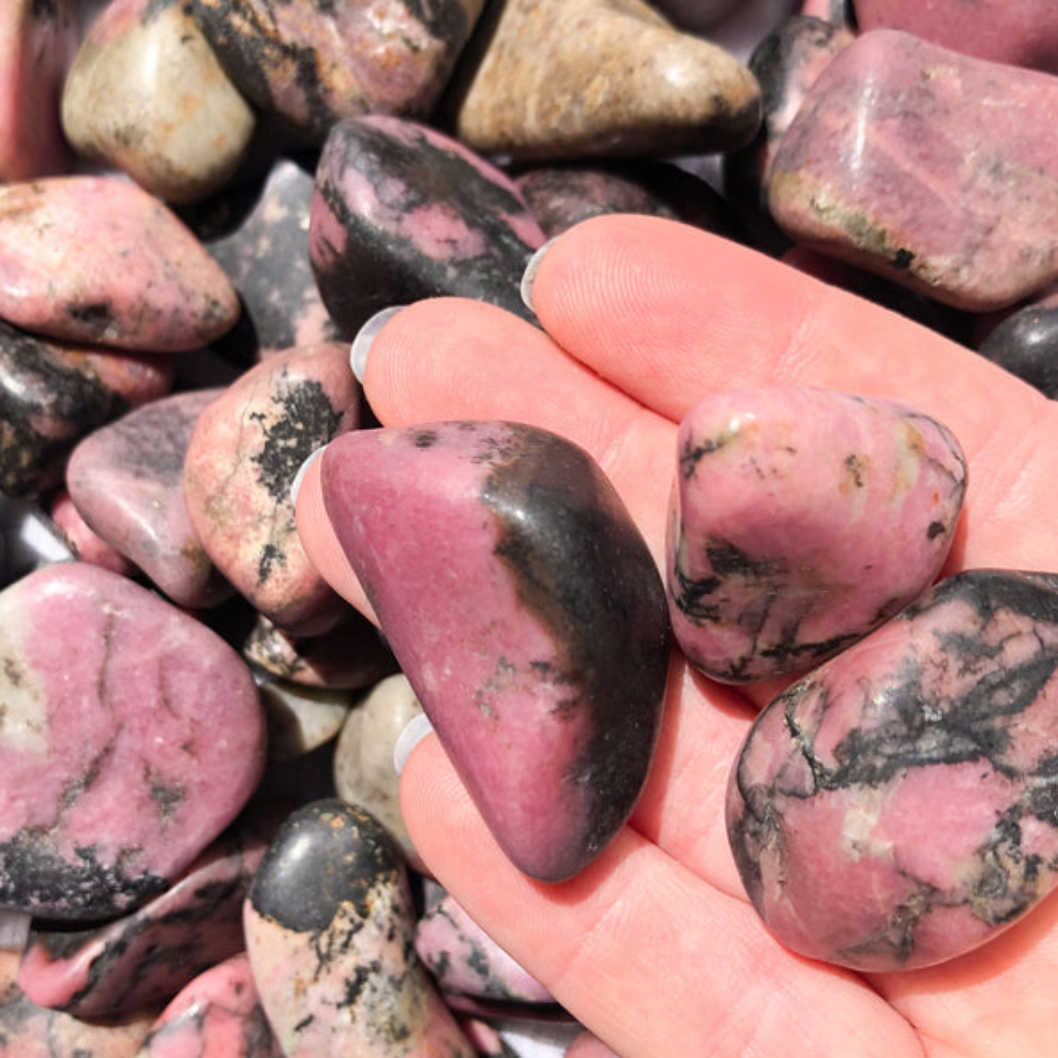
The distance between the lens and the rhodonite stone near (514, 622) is 12.0 cm.
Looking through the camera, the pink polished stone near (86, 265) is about 14.7 cm away.
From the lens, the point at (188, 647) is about 14.5 cm away.
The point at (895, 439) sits 12.0 cm from the camera.
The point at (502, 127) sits 15.4 cm from the camera.
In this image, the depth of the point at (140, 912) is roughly 14.4 cm.
